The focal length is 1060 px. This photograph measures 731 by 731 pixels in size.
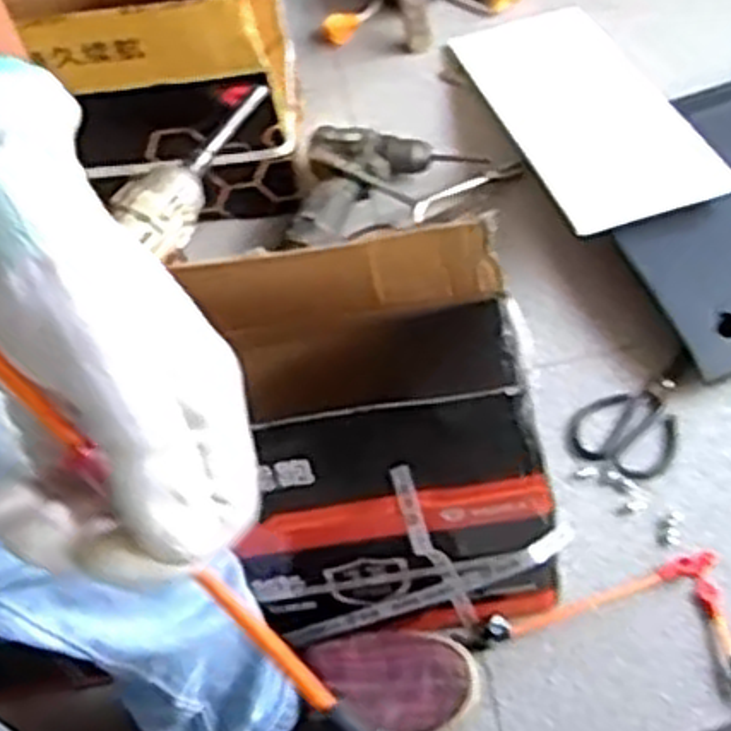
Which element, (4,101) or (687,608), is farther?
(687,608)

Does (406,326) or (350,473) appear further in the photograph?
(406,326)

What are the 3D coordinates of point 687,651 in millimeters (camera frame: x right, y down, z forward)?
(264, 234, 858)

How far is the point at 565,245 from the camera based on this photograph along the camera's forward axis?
1109 millimetres

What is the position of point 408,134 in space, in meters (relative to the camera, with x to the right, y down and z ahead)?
(0.053, -0.279, 1.273)

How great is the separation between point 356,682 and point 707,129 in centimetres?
71.2

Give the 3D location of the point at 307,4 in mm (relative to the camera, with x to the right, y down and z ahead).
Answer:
(-77, -488, 1435)

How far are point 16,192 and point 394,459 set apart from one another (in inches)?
18.18

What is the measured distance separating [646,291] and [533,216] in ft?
0.543

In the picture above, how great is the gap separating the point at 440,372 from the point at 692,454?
0.290 metres

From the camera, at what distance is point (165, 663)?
69.7 cm

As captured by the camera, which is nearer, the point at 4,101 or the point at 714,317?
the point at 4,101

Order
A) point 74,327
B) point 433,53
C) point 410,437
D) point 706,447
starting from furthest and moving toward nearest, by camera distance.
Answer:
1. point 433,53
2. point 706,447
3. point 410,437
4. point 74,327

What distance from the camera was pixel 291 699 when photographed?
797mm

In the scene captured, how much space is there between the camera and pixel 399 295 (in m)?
0.846

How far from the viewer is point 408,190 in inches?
47.63

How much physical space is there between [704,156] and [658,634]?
506 millimetres

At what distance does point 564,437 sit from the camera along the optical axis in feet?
3.255

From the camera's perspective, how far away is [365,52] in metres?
1.410

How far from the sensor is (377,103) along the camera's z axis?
1.342m

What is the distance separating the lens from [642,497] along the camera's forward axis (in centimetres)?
94.4

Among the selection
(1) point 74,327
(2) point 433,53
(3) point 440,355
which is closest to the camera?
(1) point 74,327

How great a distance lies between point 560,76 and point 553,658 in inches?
28.05
